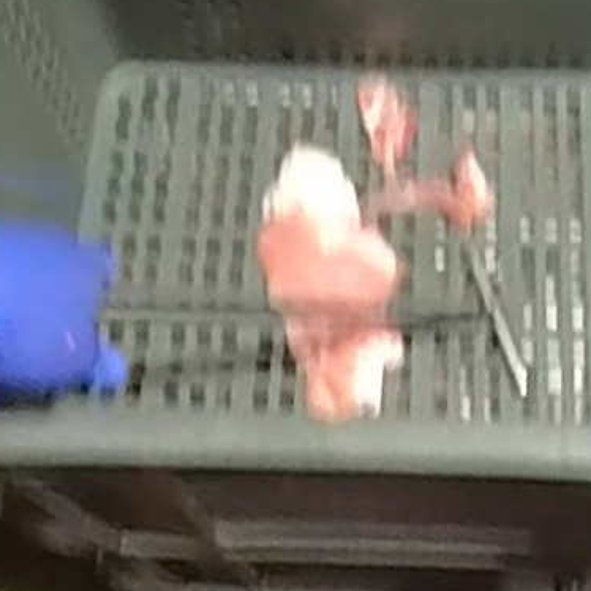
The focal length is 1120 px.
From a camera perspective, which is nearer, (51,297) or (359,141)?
(51,297)

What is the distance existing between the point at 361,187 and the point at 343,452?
333 millimetres

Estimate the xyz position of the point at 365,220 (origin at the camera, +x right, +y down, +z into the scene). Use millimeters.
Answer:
(48, -51, 764)

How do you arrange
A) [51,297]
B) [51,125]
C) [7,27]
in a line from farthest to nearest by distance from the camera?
[51,125], [7,27], [51,297]

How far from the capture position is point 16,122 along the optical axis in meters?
0.660

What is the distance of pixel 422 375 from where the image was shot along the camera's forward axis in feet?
2.376

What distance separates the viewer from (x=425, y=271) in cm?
75.2

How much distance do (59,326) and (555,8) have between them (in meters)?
0.397

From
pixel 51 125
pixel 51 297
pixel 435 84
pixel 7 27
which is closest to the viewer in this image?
pixel 51 297

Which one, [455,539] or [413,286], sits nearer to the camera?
[455,539]

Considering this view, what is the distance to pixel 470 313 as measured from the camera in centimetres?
73.6

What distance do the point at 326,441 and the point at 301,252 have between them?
29.2cm

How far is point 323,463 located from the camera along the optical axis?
0.471m

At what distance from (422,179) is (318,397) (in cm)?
17.1

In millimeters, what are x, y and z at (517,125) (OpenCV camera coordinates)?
(157, -120, 779)

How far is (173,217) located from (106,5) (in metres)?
0.160

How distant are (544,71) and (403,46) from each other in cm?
10.6

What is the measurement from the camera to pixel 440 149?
2.546 ft

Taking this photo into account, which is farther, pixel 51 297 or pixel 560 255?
pixel 560 255

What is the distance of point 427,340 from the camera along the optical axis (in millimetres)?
729

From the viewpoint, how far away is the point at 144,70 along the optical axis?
2.683ft

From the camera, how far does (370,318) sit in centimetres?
72.4

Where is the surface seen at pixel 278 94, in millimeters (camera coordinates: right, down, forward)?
(-12, -145, 804)
